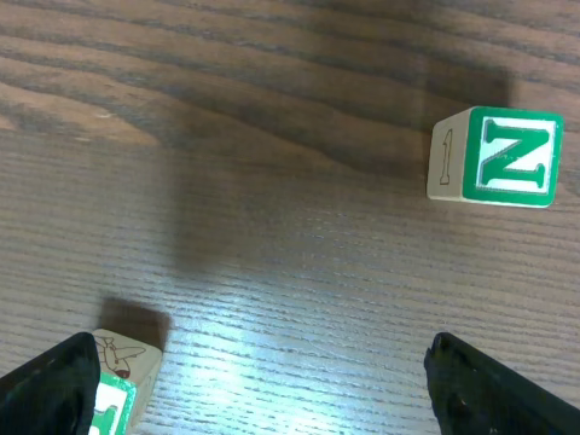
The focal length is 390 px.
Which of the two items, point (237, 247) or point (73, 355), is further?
point (237, 247)

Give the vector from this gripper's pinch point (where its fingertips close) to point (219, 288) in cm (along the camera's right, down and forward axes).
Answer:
(-2.0, -0.5, 6.3)

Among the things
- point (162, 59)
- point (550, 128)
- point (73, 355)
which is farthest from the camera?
point (162, 59)

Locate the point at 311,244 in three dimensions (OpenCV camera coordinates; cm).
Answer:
(0.8, 1.1, 15.7)

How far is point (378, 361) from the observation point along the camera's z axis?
16.1 centimetres

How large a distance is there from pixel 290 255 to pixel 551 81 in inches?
4.70

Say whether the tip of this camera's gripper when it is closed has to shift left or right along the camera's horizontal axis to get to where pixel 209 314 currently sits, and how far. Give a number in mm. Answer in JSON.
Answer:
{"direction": "left", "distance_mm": 24}

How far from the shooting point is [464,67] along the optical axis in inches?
6.09

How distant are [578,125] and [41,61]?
21.1 cm

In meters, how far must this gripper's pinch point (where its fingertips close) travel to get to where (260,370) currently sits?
0.071

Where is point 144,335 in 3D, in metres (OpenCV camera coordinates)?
(-0.060, 0.049, 0.158)

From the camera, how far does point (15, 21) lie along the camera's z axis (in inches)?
5.85

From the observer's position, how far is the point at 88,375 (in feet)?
0.295

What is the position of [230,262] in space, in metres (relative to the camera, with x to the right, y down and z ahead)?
(-0.024, 0.018, 0.157)

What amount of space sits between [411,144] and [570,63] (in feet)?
0.217

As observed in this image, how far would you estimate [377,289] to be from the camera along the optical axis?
0.159m

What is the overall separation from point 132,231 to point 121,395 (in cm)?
6.1

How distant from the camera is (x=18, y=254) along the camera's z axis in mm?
154

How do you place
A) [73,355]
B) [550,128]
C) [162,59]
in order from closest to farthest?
1. [73,355]
2. [550,128]
3. [162,59]

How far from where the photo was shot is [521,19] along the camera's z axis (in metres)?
0.154

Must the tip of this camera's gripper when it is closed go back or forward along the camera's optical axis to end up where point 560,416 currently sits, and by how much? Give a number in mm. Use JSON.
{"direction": "back", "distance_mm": 33}

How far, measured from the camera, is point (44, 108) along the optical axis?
0.151m

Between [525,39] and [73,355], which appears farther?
[525,39]

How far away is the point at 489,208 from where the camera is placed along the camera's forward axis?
0.158 m

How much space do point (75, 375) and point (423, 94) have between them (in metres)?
0.147

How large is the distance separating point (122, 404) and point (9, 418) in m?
0.072

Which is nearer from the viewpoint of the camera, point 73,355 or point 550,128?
point 73,355
